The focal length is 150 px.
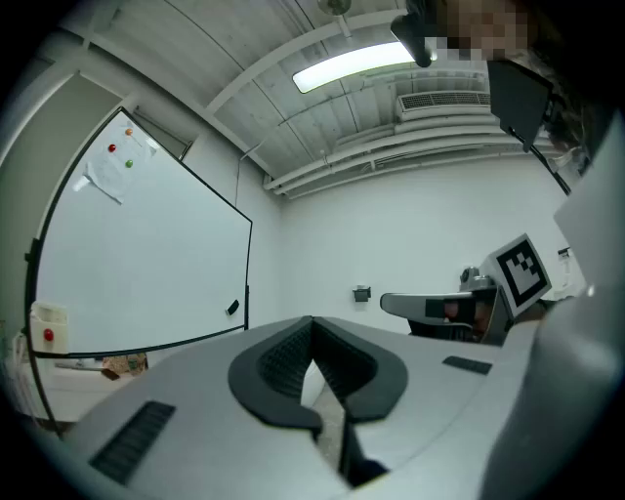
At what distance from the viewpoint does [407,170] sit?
1684 mm

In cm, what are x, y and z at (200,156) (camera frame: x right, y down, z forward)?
(-116.0, -92.7, 114.7)

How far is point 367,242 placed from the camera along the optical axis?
1.69 metres

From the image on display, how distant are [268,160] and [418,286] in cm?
245.5

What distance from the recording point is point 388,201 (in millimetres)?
1711

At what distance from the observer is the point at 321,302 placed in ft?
5.66

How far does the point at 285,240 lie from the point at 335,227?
0.79 metres

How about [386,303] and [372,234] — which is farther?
[372,234]

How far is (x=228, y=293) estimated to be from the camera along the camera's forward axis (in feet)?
2.98

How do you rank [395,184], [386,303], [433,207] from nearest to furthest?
[386,303] → [433,207] → [395,184]

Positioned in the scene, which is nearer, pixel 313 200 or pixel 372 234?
pixel 372 234

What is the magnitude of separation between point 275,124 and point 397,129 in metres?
1.41

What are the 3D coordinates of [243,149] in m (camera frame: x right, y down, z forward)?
(-0.876, -1.212, 1.539)

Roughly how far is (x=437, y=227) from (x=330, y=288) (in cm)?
143.4

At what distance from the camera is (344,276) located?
170.2cm

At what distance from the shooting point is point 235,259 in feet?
3.39

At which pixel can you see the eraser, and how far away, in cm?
(231,308), 88.5 cm

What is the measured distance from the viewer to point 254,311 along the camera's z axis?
154.0 cm
